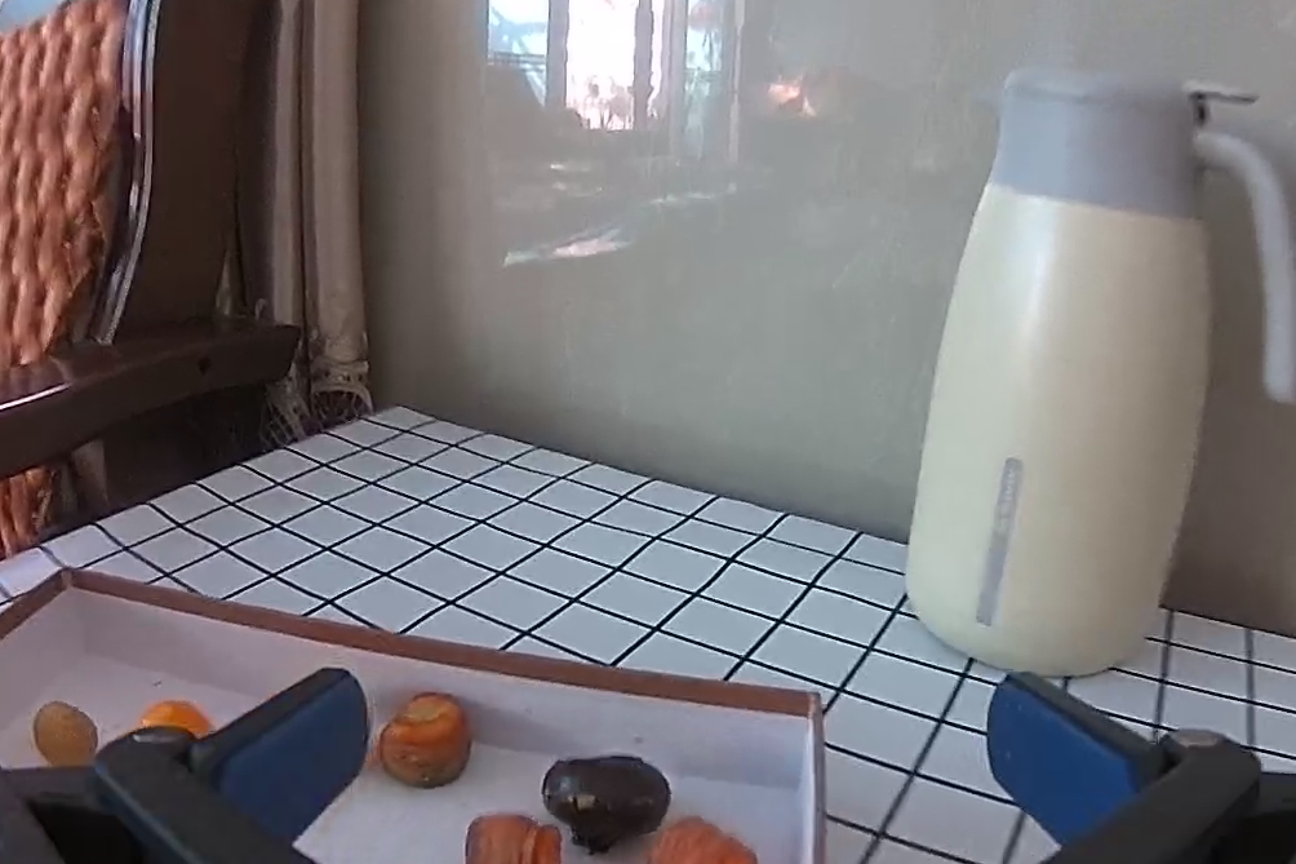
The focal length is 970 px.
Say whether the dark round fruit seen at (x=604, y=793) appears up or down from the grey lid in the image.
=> down
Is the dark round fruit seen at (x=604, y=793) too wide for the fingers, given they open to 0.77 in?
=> Yes
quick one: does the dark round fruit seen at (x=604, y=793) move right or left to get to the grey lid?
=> right
